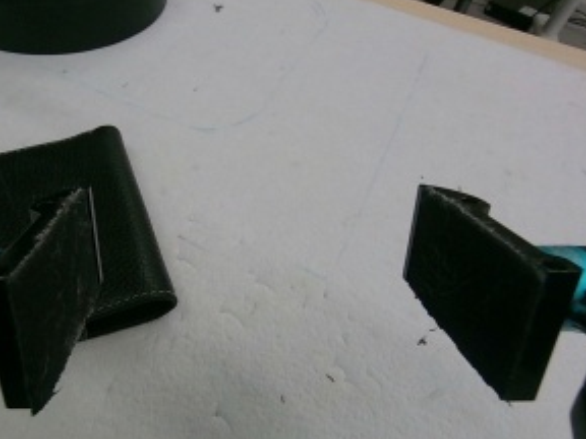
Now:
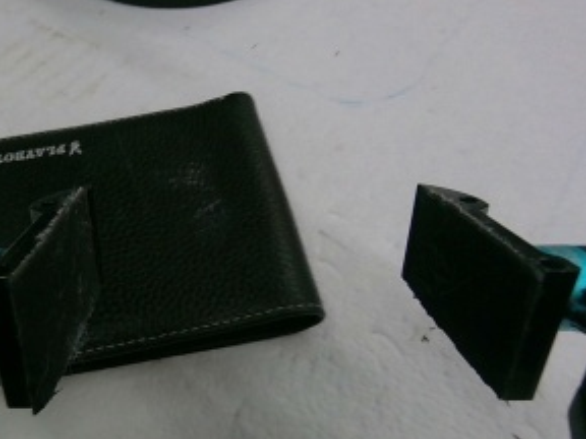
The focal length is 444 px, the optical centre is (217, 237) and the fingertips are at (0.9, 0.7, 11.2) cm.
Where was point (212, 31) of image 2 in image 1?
[88, 73]
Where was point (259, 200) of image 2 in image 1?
[121, 212]
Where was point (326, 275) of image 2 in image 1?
[183, 270]
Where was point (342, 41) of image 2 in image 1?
[201, 79]
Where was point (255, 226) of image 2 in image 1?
[116, 234]
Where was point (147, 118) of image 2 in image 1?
[24, 152]
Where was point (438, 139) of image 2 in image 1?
[275, 155]
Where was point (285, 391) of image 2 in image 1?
[149, 365]
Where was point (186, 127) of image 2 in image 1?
[59, 157]
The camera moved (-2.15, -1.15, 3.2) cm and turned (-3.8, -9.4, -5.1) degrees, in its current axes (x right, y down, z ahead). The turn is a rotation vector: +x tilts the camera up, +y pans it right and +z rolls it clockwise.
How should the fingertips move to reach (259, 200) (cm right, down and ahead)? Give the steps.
Match in image 1: (121, 212)
Lens distortion: small
Without the rotation = (121, 212) rotated by (3.8, 9.4, 5.1) degrees = (199, 178)
Disparity in x = 199 - 259 = -60 px
Pixels from centre = 199 - 217 = -18 px
Depth = (focal length * move right - pixels from centre * move ahead) / disparity = (444 * (-2.15) - (-18) * 3.2) / (-60) = (-954.6 - (-57.6)) / (-60) = -897 / (-60) = 14.9 cm
Right of the camera = (x - centre x) * depth / focal length = (259 - 217) * 14.9 / 444 = 1.4 cm
Down from the camera = (y - centre y) * depth / focal length = (200 - 237) * 14.9 / 444 = -1.2 cm
Offset = (right, down, depth) - fingertips = (1.4, -1.2, 14.9) - (0.9, 0.7, 11.2) = (0.5, -1.9, 3.7) cm
Between the fingers? no
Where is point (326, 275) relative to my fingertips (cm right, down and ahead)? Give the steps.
Match in image 1: (183, 270)
Lens distortion: small
Without the rotation = (183, 270) rotated by (3.8, 9.4, 5.1) degrees = (254, 241)
Disparity in x = 254 - 326 = -72 px
Pixels from centre = 254 - 217 = 37 px
Depth = (focal length * move right - pixels from centre * move ahead) / disparity = (444 * (-2.15) - 37 * 3.2) / (-72) = (-954.6 - 118.4) / (-72) = -1073 / (-72) = 14.9 cm
Right of the camera = (x - centre x) * depth / focal length = (326 - 217) * 14.9 / 444 = 3.7 cm
Down from the camera = (y - centre y) * depth / focal length = (275 - 237) * 14.9 / 444 = 1.3 cm
Offset = (right, down, depth) - fingertips = (3.7, 1.3, 14.9) - (0.9, 0.7, 11.2) = (2.8, 0.6, 3.7) cm
Between the fingers? no
